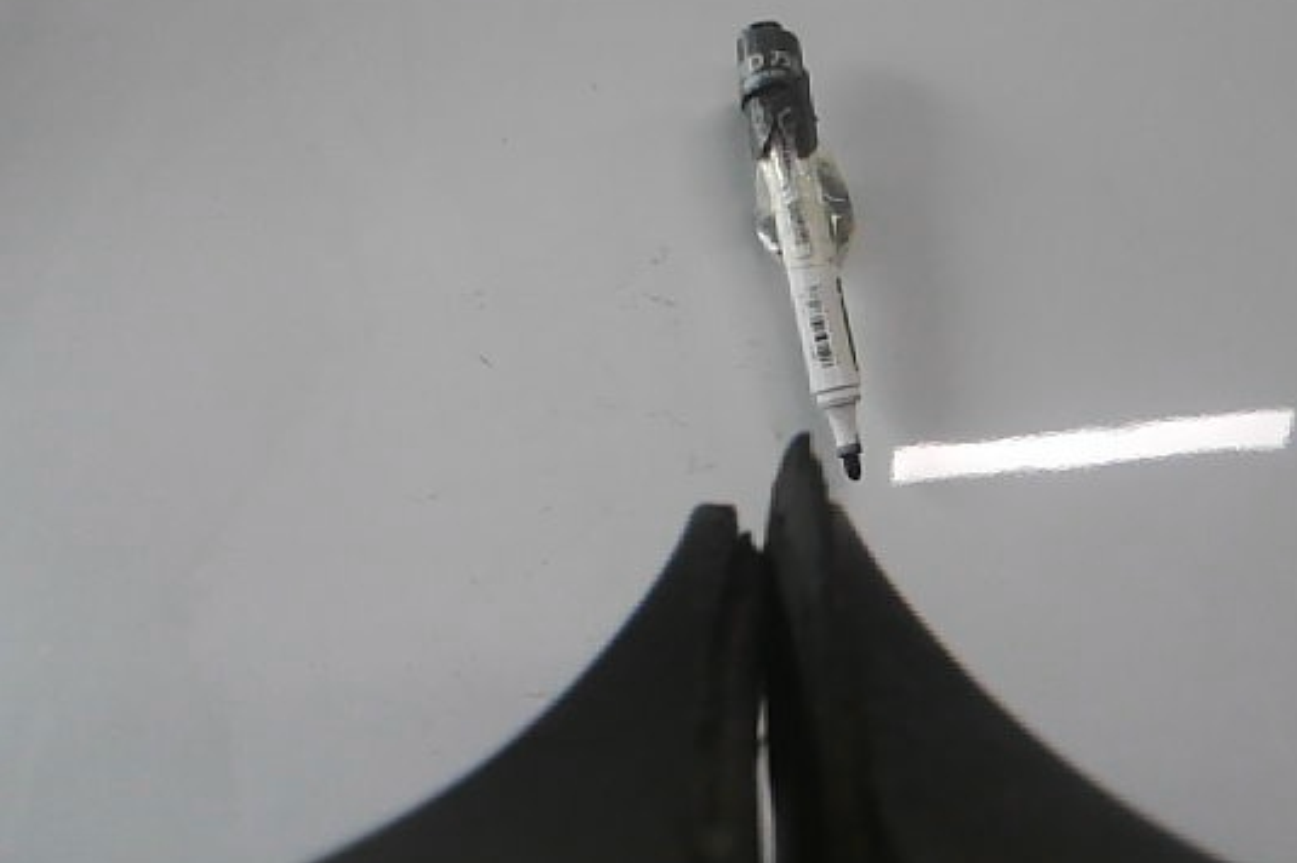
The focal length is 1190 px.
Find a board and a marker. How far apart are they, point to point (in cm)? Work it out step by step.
Board: pixel (357, 151), depth ≈ 37.4 cm
Marker: pixel (818, 284), depth ≈ 34.2 cm
Offset in the image plane ≈ 14.9 cm
Depth offset = 37.4 − 34.2 = 3.2 cm
Straight-line distance = √(offset in the image plane² + depth offset²) = √(14.9² + 3.2²) = 15.2 cm
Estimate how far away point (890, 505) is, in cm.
35.3
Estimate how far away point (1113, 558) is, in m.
0.35
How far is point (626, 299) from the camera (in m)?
0.36
